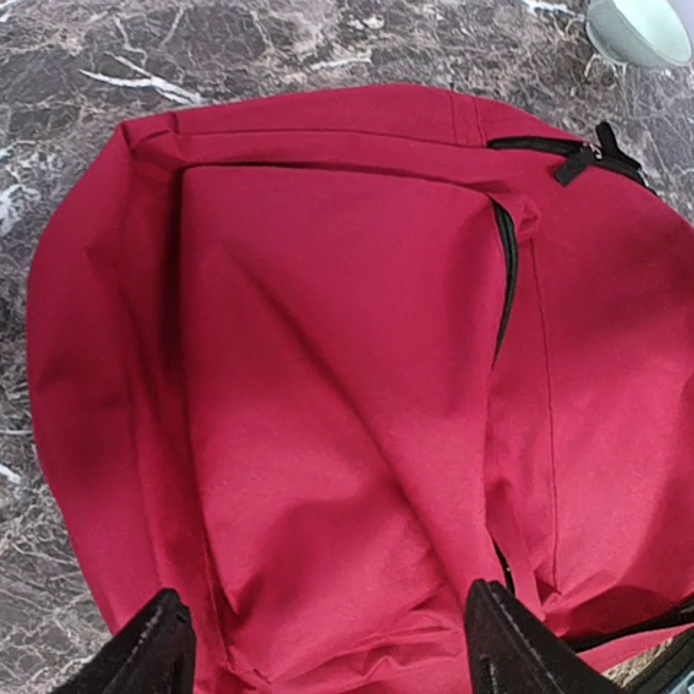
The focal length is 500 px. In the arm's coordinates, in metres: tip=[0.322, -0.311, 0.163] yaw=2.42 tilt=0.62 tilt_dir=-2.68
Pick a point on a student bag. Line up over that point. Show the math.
Student bag: pixel (347, 362)
Going straight down, the gripper lands at: (263, 519)
Error right in the picture ≈ 0.029 m
Error up in the picture ≈ 0.062 m
Picture right, in the arm's axes = (cos(yaw), sin(yaw)) = (cos(2.42), sin(2.42)) = (-0.751, 0.661)
Picture up, in the arm's axes = (-sin(yaw), cos(yaw)) = (-0.661, -0.751)
Move = error right · picture right + error up · picture up = 0.029 · (-0.751, 0.661) + 0.062 · (-0.661, -0.751) = (-0.063, -0.027) m
New position = tip + move = (0.322, -0.311) + (-0.063, -0.027) = (0.259, -0.338) m
Distance to move = √((-0.063)² + (-0.027)²) = 0.069 m
Lined up to begin with (within 0.02 m)? 0.069 ≥ 0.02, so no
